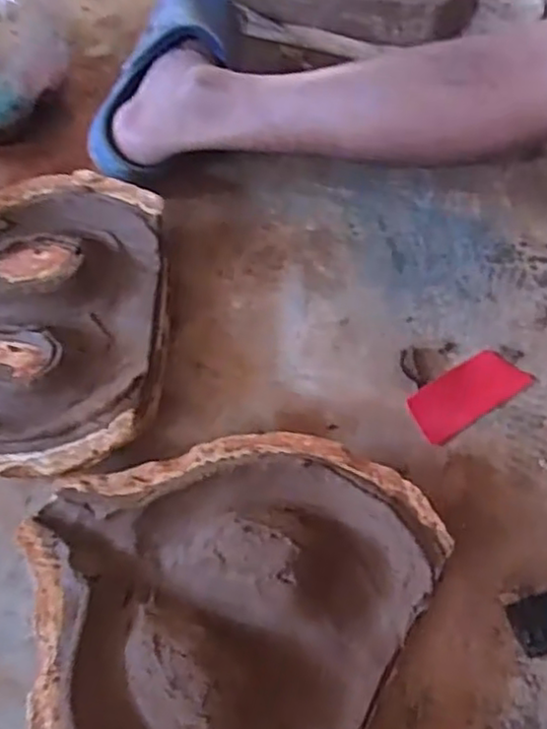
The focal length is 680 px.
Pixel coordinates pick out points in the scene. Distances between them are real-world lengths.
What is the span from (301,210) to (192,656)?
1.426 feet

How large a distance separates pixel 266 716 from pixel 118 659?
0.330 ft

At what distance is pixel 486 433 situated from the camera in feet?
1.78

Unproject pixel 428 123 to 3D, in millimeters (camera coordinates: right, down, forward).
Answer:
(125, -193, 542)

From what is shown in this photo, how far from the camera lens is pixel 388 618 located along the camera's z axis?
0.44m

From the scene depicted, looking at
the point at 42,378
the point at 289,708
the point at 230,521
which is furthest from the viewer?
the point at 42,378

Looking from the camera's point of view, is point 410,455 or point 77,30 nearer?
point 410,455

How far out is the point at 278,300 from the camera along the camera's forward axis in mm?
614

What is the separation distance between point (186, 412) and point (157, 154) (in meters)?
0.25

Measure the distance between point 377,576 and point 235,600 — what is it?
0.10 m

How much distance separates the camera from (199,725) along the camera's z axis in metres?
0.39

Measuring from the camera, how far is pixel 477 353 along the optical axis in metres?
0.58

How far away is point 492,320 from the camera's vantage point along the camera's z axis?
0.60m

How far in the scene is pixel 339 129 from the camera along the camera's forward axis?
0.57m

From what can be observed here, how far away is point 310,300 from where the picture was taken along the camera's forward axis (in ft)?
2.02

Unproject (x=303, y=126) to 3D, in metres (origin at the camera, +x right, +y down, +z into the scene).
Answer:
(0.026, -0.204, 0.583)

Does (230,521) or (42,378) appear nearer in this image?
(230,521)

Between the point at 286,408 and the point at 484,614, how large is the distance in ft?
0.72

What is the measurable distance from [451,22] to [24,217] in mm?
524

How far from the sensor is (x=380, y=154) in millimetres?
576

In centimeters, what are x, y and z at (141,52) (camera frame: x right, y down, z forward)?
(-12.4, -29.5, 65.1)

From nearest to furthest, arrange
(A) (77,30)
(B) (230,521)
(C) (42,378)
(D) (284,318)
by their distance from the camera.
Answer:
(B) (230,521) → (C) (42,378) → (D) (284,318) → (A) (77,30)

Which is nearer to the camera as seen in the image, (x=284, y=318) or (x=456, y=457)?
(x=456, y=457)
